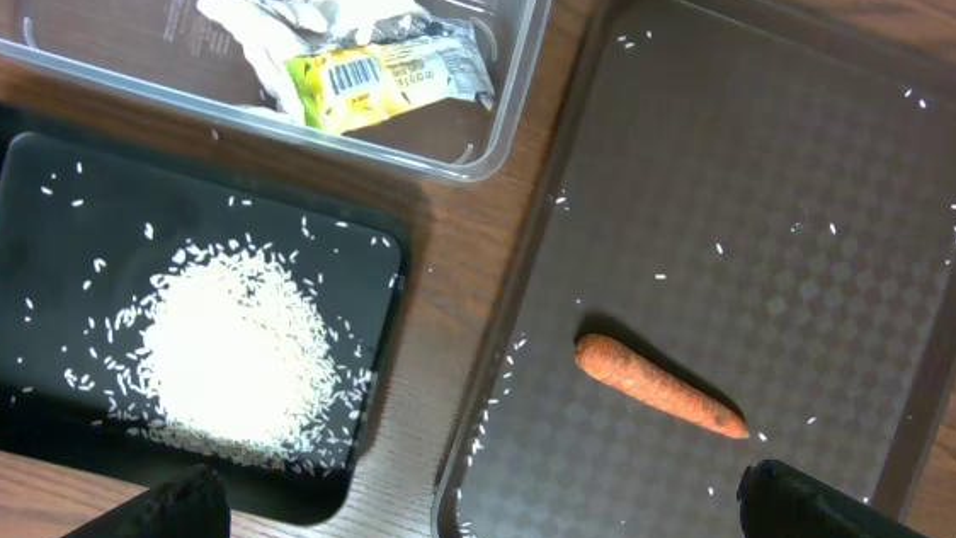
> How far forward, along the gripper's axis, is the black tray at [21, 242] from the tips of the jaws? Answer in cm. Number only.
24.6
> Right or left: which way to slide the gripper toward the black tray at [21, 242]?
left
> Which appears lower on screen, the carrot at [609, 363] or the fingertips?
the fingertips
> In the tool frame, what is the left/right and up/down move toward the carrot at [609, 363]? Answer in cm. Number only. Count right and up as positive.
(7.8, -11.1)
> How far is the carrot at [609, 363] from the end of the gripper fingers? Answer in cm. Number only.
25.1
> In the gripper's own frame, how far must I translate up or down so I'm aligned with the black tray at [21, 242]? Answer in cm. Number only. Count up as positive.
-4.6
